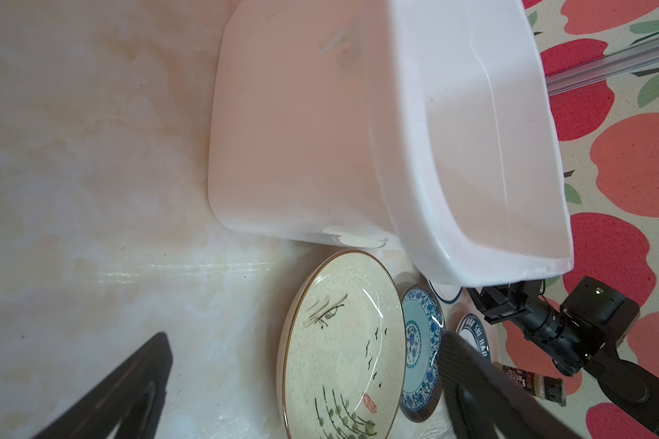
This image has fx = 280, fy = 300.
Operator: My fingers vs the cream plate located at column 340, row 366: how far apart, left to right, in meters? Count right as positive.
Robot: 0.034
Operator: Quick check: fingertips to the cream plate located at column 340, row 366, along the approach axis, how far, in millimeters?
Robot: 107
